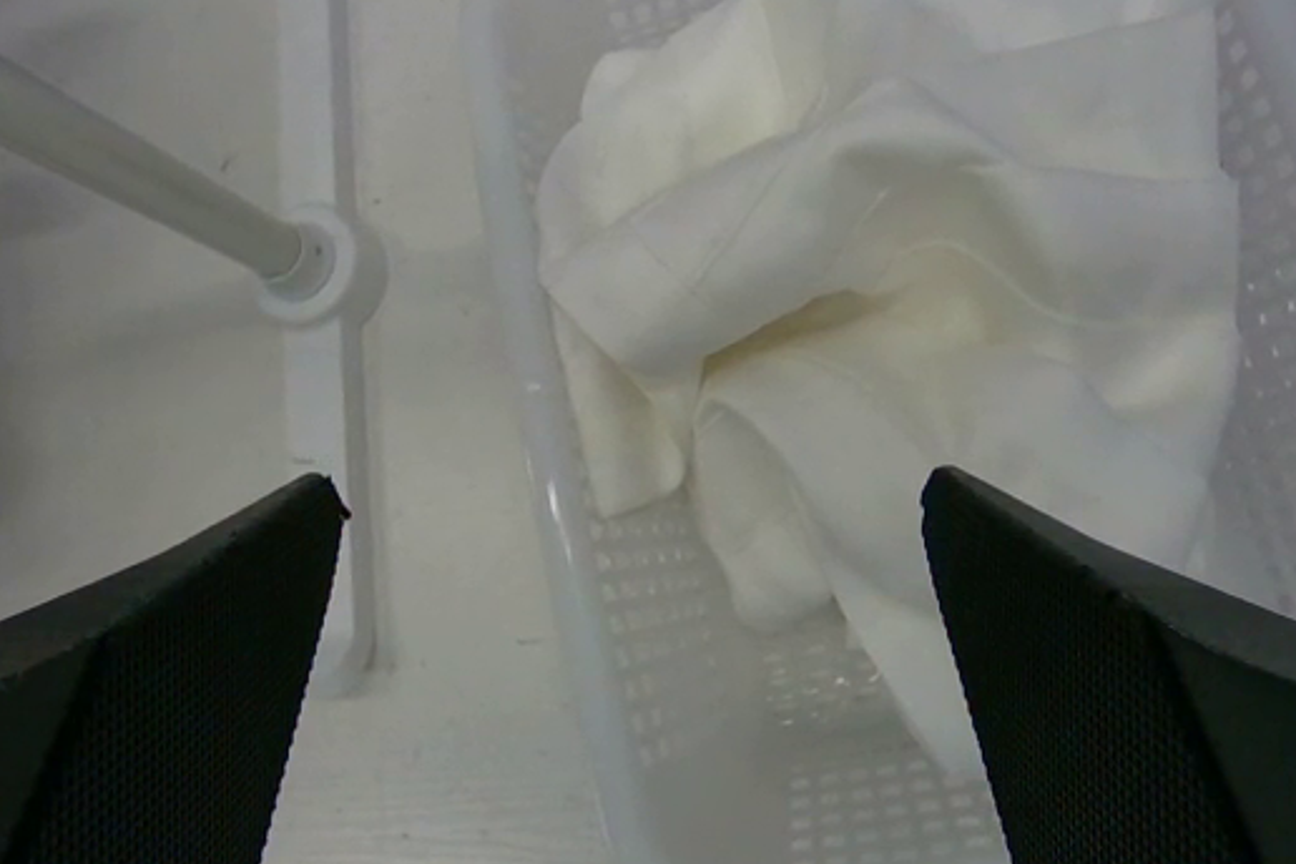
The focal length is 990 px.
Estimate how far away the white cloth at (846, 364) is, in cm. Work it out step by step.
Real size ≈ 20.0 cm
Edges: (568, 377), (1235, 348)
Size in pixels = √((1235 - 568)² + (377 - 348)²) = 668 px
Distance from the camera = focal length × real size / size in pixels = 990 × 20.0 / 668 = 29.6 cm
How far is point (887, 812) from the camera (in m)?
0.312
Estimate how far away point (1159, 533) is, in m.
0.257
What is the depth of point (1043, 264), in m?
0.268
